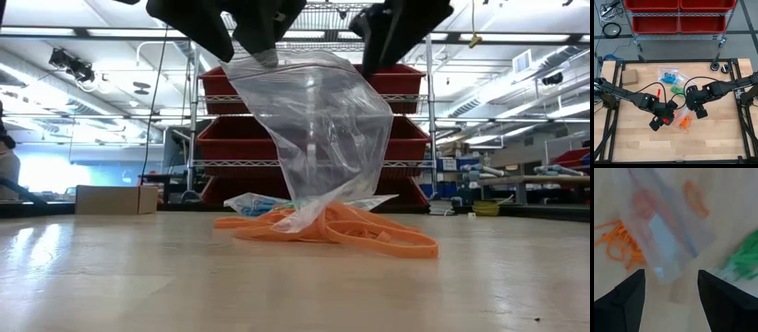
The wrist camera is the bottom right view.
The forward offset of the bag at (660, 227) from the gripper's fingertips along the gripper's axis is 174 mm.
